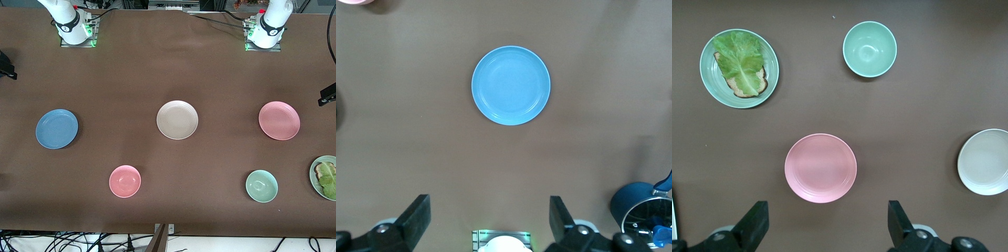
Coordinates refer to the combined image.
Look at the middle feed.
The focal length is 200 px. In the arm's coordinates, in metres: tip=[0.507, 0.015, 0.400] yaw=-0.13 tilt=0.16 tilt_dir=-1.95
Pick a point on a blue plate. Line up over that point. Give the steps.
Blue plate: pixel (510, 85)
Where the gripper would land: (505, 109)
Gap right in the image ≈ 0.014 m
Gap up in the image ≈ 0.061 m
Image right, in the arm's axes = (cos(yaw), sin(yaw)) = (cos(-0.13), sin(-0.13)) = (0.992, -0.130)
Image up, in the arm's axes = (-sin(yaw), cos(yaw)) = (0.130, 0.992)
Move = gap right · image right + gap up · image up = 0.014 · (0.992, -0.130) + 0.061 · (0.130, 0.992) = (0.022, 0.059) m
Goal = tip + move = (0.507, 0.015) + (0.022, 0.059) = (0.529, 0.074) m
Length of the move = √(0.022² + 0.059²) = 0.063 m
Lined up before moving (within 0.02 m)? 0.063 ≥ 0.02, so no
